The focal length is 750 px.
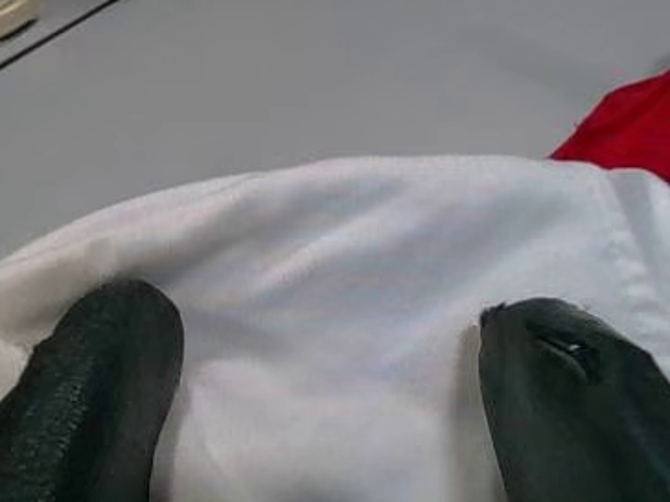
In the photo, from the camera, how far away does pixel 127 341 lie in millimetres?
80

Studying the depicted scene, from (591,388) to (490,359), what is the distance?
0.02 m

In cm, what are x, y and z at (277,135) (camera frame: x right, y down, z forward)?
(-2.8, -5.4, 35.3)

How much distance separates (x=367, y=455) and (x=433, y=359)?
1.9cm

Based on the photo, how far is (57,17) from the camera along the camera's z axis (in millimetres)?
572

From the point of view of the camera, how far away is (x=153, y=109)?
0.41 m

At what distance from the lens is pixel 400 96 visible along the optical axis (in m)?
0.36

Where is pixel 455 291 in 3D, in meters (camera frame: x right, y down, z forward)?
(0.018, 0.006, 0.119)

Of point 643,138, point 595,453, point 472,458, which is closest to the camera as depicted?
point 595,453

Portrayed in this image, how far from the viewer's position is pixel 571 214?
4.98 inches

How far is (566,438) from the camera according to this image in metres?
0.08

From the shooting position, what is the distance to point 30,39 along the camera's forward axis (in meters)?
0.55

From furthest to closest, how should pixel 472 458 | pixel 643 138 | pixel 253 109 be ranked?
1. pixel 253 109
2. pixel 643 138
3. pixel 472 458

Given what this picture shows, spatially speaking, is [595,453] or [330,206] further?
[330,206]

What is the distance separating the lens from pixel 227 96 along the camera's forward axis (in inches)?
15.66

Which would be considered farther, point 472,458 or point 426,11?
point 426,11

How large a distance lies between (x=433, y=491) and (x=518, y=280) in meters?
0.04

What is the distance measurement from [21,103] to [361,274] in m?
0.41

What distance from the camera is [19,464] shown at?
61mm

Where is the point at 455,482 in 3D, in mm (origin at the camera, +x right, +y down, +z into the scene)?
(15, 30, 99)

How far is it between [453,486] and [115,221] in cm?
6.3

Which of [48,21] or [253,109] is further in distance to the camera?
[48,21]
